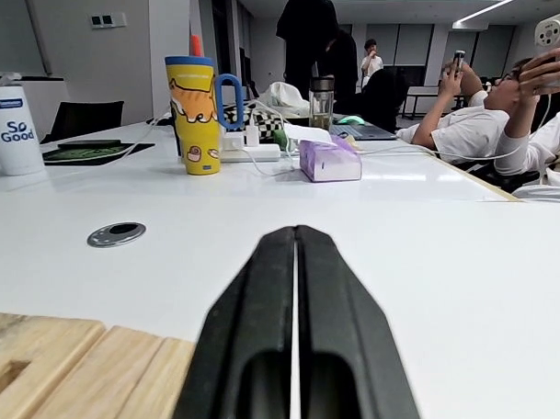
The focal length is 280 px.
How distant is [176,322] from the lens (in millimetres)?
196

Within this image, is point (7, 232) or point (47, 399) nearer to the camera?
point (47, 399)

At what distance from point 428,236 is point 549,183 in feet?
2.87

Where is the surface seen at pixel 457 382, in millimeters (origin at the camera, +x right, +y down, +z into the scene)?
(99, 97, 149)

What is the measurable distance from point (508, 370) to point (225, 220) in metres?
0.30

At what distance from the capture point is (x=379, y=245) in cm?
29.4

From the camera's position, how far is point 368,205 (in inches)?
15.82

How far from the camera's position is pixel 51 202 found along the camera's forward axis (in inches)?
16.91

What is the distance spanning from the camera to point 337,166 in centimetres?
50.8

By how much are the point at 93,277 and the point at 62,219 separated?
173 millimetres

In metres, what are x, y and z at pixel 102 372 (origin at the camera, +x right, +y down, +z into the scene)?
(-0.088, 0.081, 0.138)

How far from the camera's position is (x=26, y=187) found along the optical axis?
19.55 inches

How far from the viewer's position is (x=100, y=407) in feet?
0.40

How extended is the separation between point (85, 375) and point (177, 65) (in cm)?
49.8

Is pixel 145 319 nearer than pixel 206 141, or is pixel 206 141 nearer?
pixel 145 319

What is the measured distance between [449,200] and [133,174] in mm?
584

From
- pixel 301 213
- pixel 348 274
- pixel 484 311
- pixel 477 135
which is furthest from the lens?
pixel 477 135

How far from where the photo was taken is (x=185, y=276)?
0.817ft

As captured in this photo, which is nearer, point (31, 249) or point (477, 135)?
point (31, 249)

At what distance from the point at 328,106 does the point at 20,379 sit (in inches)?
30.13

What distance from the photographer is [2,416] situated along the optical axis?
0.379ft

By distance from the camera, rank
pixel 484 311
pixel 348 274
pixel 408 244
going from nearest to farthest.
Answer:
pixel 348 274
pixel 484 311
pixel 408 244

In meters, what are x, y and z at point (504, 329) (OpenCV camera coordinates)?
(0.154, 0.082, 0.182)
